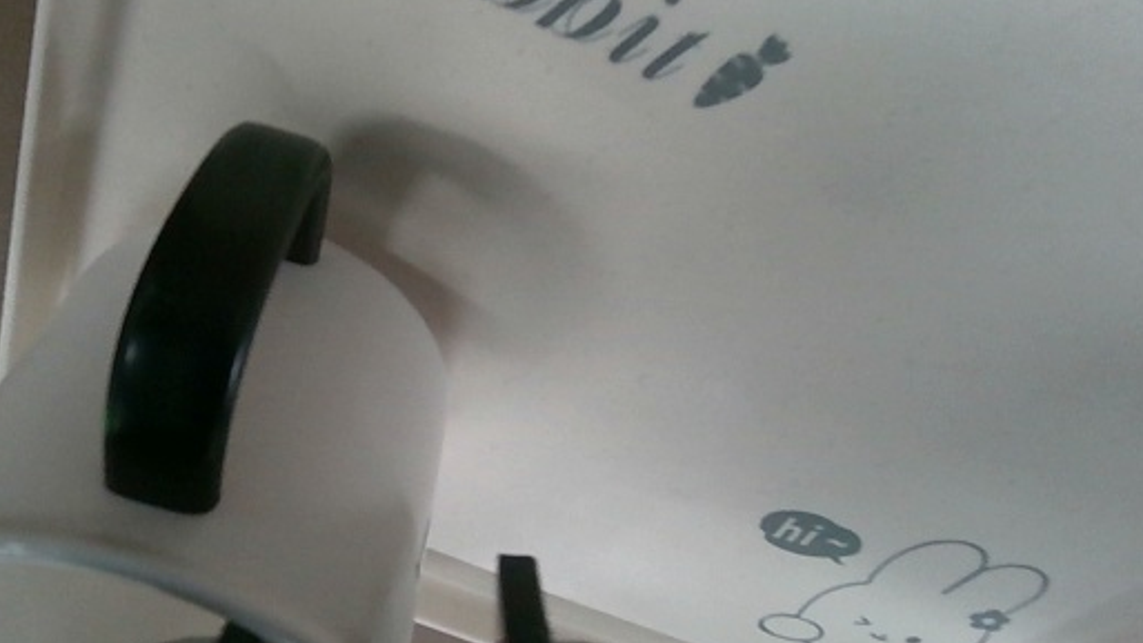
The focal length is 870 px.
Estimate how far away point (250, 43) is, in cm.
15.3
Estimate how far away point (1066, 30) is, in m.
0.133
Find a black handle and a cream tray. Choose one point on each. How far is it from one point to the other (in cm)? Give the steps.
Black handle: pixel (210, 501), depth ≈ 11.7 cm
Cream tray: pixel (799, 277), depth ≈ 17.0 cm
Offset across the image ≈ 10.7 cm
Depth offset = 17.0 - 11.7 = 5.3 cm
Straight-line distance = √(offset across the image² + depth offset²) = √(10.7² + 5.3²) = 11.9 cm
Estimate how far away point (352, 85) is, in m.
0.156
